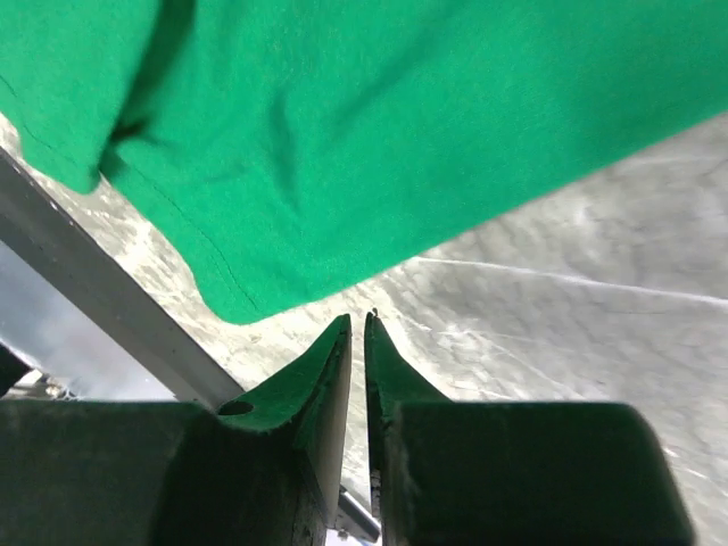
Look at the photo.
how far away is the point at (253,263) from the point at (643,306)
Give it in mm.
about 155 mm
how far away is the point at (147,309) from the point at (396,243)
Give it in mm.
about 228 mm
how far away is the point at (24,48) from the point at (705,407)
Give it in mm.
about 274 mm
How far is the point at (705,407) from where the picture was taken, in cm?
about 15 cm
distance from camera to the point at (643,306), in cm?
about 13 cm
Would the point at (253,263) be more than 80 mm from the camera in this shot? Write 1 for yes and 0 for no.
1
